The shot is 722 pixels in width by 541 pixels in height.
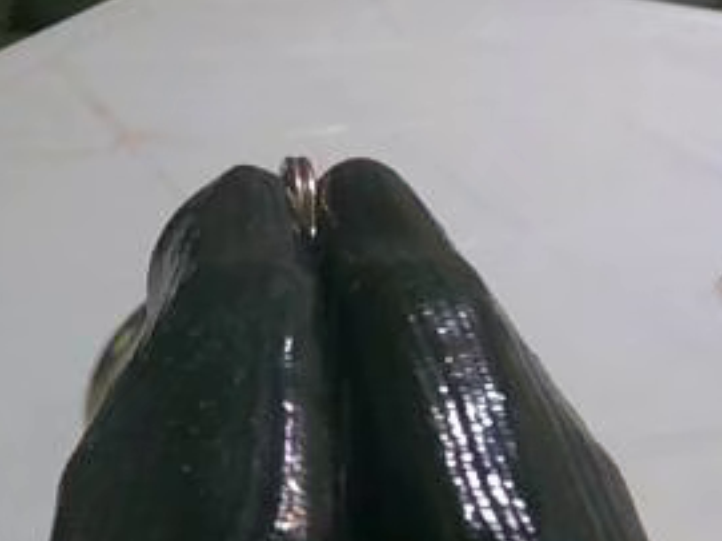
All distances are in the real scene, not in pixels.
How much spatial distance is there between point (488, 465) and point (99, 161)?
0.39 meters

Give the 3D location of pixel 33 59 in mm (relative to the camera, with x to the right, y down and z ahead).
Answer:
(-170, -108, 537)

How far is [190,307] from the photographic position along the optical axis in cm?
7.1

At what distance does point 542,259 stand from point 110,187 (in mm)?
164

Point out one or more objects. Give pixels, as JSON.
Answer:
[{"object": "small metal ring", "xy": [297, 174]}]

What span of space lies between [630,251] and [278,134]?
0.16 metres

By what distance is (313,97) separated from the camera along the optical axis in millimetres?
520

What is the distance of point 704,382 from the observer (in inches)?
13.45

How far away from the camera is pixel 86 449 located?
0.06 m

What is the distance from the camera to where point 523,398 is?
6.9 cm

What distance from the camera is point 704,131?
0.53 meters

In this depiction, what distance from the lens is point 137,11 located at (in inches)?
25.83

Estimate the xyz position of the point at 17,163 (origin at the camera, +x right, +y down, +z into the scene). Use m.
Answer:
(-0.141, -0.043, 0.427)

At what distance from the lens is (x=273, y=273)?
7.5 cm
